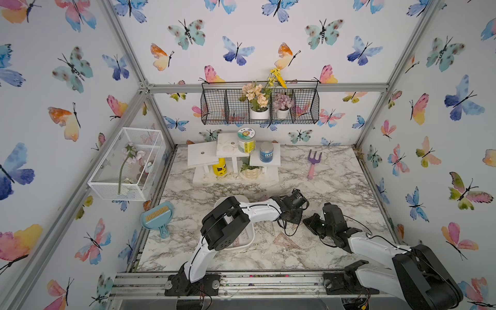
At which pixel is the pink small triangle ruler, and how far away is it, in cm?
(292, 244), 85.6 cm
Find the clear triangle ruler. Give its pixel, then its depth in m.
(269, 226), 0.908 m
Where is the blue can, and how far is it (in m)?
(266, 148), 0.898 m
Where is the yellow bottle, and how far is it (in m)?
(220, 169), 1.016 m
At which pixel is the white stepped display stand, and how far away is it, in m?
(220, 160), 0.979 m
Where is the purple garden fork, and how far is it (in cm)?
(314, 160), 116.4 cm
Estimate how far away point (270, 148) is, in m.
0.894
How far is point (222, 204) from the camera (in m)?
0.551
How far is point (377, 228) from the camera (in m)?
0.902
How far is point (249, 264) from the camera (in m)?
0.807
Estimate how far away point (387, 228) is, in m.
0.900
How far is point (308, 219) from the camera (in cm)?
87.7
